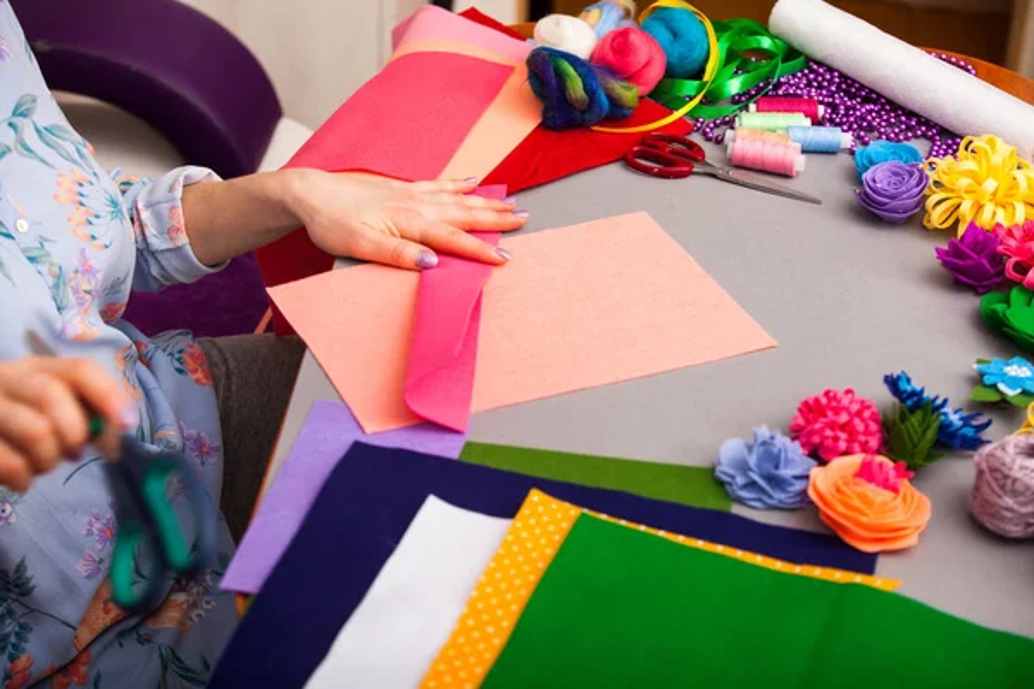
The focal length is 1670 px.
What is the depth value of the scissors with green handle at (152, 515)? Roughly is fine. 103 centimetres
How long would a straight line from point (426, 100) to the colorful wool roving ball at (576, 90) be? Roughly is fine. 14 centimetres
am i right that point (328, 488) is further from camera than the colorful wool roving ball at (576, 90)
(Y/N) N
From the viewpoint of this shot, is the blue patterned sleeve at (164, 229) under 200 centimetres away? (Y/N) Y
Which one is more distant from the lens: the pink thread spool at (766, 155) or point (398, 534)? the pink thread spool at (766, 155)
